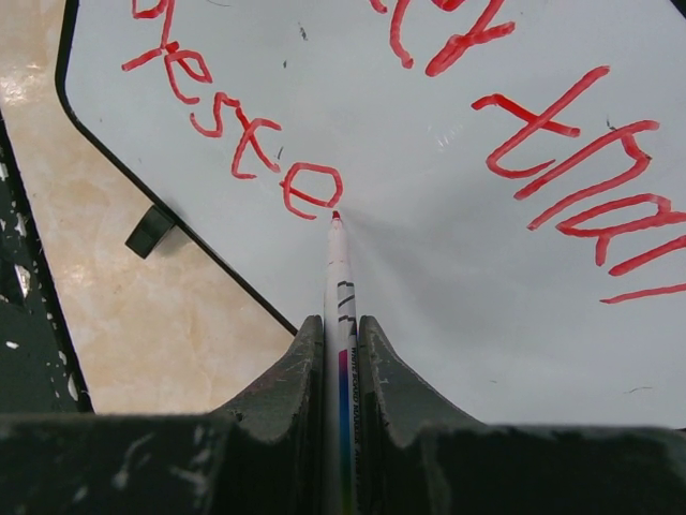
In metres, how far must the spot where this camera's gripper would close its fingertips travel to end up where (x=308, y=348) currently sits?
0.043

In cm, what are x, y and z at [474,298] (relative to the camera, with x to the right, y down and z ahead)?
(5.2, 1.6, 18.3)

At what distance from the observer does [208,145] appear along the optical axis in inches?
8.06

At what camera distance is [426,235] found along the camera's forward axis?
0.177 meters

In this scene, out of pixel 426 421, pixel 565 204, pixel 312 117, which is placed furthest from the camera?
pixel 312 117

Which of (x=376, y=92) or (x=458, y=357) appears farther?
(x=458, y=357)

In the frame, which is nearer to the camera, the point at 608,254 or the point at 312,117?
the point at 608,254

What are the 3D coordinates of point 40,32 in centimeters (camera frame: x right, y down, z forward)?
(-16.7, -12.4, 25.9)

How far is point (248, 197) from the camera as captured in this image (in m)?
0.211

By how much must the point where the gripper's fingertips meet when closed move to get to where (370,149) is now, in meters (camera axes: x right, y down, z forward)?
(0.009, -0.060, 0.019)

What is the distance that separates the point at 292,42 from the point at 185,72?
2.13 inches

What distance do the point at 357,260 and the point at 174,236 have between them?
12.3 centimetres

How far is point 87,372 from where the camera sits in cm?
26.2

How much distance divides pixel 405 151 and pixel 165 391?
19.8 cm

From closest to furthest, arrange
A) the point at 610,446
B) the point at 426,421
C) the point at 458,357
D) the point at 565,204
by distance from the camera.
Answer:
the point at 610,446 < the point at 426,421 < the point at 565,204 < the point at 458,357

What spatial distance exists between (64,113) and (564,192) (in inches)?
10.21

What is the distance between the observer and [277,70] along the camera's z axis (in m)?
0.168

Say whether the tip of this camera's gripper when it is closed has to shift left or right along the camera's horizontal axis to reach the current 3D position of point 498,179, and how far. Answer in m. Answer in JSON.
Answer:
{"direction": "right", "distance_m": 0.051}

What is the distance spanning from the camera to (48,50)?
0.259 m

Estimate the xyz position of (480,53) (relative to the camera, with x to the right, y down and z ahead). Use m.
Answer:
(0.040, -0.059, 0.133)

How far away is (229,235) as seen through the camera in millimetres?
233

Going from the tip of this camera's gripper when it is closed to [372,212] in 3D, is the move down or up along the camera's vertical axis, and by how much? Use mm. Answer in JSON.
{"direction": "up", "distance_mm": 39}

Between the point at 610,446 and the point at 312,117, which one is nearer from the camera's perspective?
the point at 610,446

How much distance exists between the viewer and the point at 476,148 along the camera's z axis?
5.87 inches

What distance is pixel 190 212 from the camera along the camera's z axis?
237 millimetres

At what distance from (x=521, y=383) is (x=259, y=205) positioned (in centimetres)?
13.9

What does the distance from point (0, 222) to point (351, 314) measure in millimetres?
225
